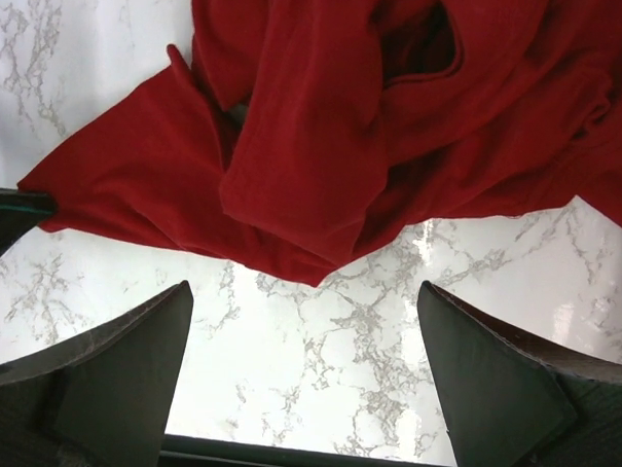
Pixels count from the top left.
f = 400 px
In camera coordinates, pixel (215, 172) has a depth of 10.1 inches.
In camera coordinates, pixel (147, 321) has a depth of 4.3 inches.
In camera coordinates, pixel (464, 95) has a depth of 7.4 inches.
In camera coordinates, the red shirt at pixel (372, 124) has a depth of 6.9 inches.
